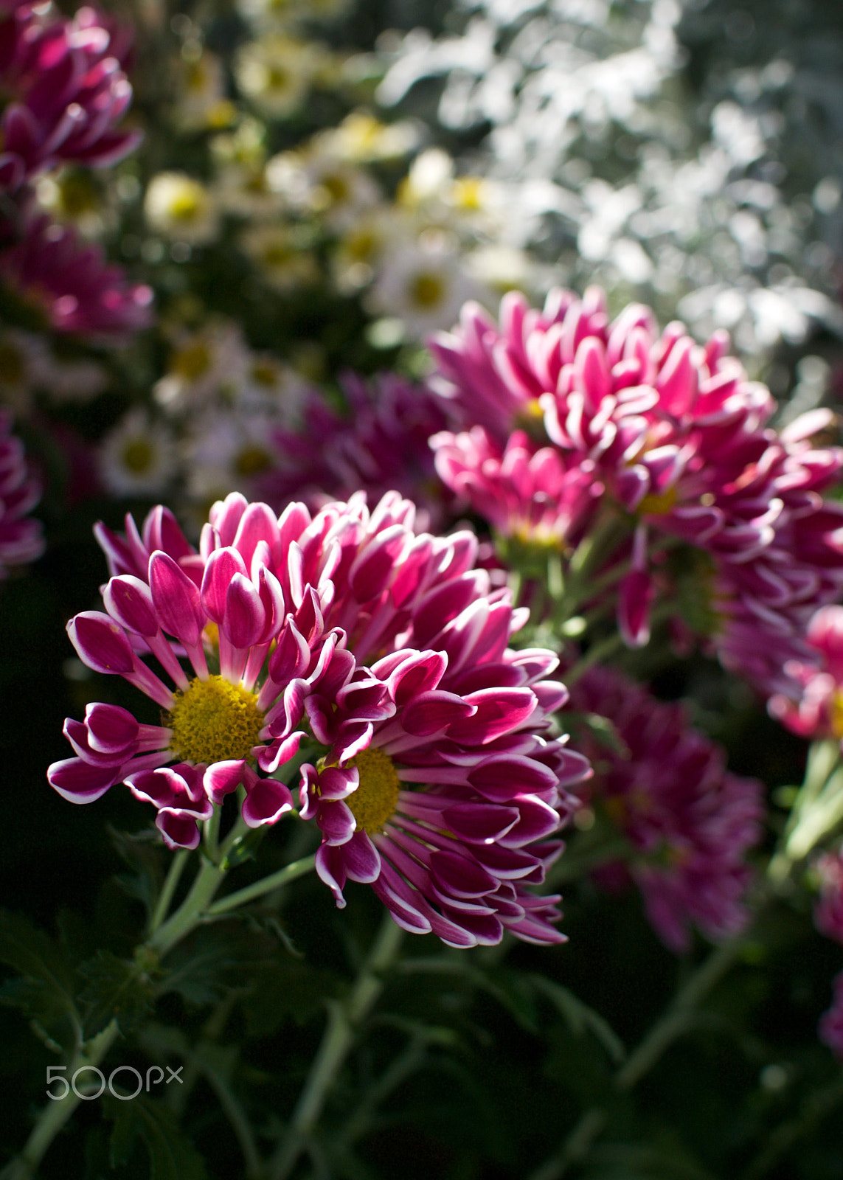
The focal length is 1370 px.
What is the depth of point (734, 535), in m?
0.237
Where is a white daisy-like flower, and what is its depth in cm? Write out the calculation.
Position in the image: (422, 285)
Edges: (372, 313), (461, 262)
Apparent size = sqrt((461 - 372)^2 + (313 - 262)^2) = 103 px
Real size ≈ 3.2 cm
Depth = focal length * real size / apparent size = 1370 * 3.2 / 103 = 42.6 cm
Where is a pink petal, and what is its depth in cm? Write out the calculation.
Position in the image: (176, 599)
Edges: (156, 552), (195, 646)
Apparent size = sqrt((195 - 156)^2 + (646 - 552)^2) = 102 px
Real size ≈ 1.4 cm
Depth = focal length * real size / apparent size = 1370 * 1.4 / 102 = 18.8 cm
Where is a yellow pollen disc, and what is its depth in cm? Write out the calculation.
Position in the image: (214, 721)
Edges: (171, 729), (262, 714)
Apparent size = sqrt((262 - 171)^2 + (729 - 714)^2) = 92 px
Real size ≈ 1.3 cm
Depth = focal length * real size / apparent size = 1370 * 1.3 / 92 = 19.4 cm
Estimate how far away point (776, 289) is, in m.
0.454
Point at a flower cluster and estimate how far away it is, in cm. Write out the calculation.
Position in the image: (341, 692)
Edges: (110, 578), (558, 843)
Apparent size = sqrt((558 - 110)^2 + (843 - 578)^2) = 521 px
Real size ≈ 7.3 cm
Depth = focal length * real size / apparent size = 1370 * 7.3 / 521 = 19.2 cm
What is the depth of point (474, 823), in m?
0.190
